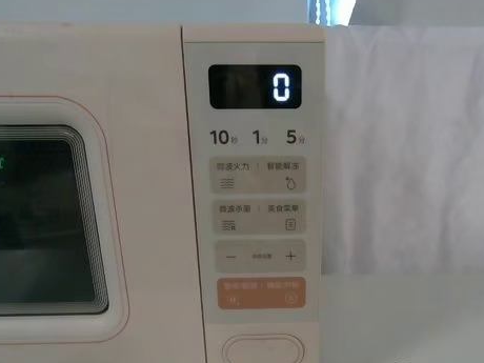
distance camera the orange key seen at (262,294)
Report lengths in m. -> 0.278 metres
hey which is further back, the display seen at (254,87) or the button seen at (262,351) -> The button
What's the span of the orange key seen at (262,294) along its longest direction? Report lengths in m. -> 0.058 metres
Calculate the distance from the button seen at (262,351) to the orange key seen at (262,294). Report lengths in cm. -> 4.5 centimetres
